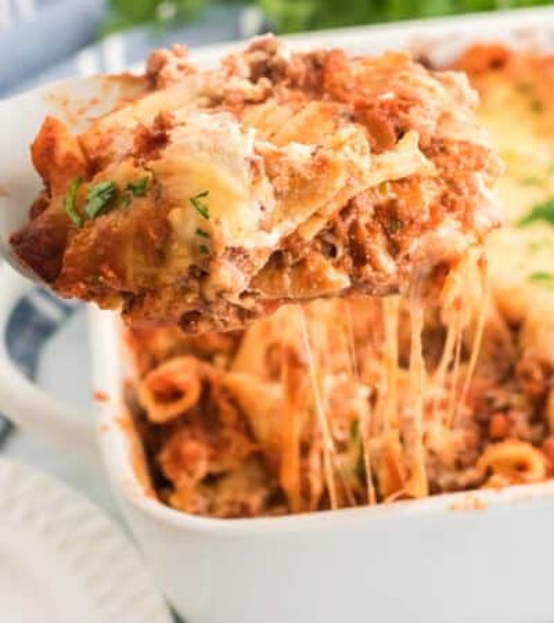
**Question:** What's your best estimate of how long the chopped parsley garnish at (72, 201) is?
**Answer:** about 1.1 centimeters

